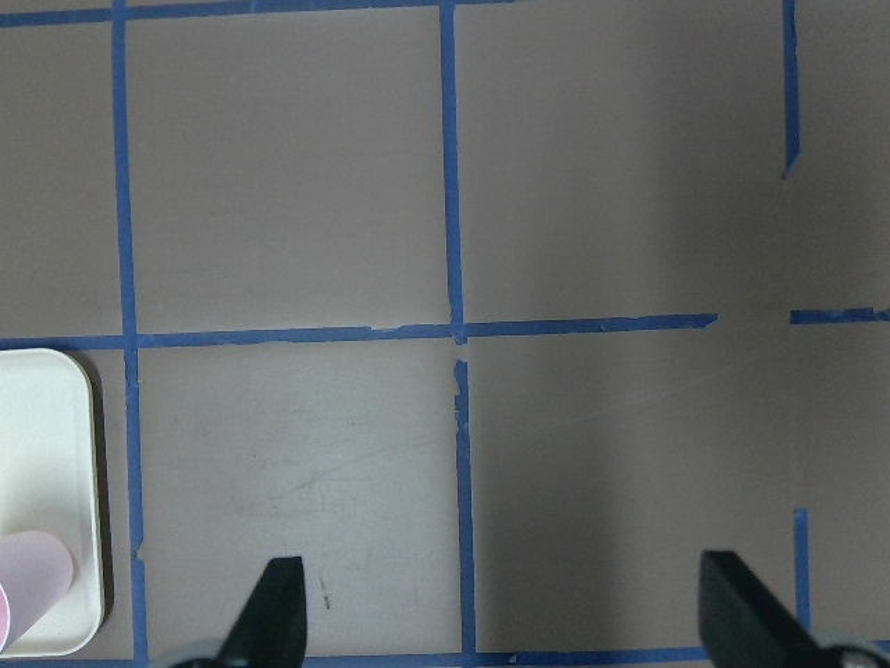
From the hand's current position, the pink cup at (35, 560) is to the left.
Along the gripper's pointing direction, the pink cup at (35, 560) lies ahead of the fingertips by 260 mm.
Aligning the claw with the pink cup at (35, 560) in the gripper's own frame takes 295 mm to the left and 125 mm down.
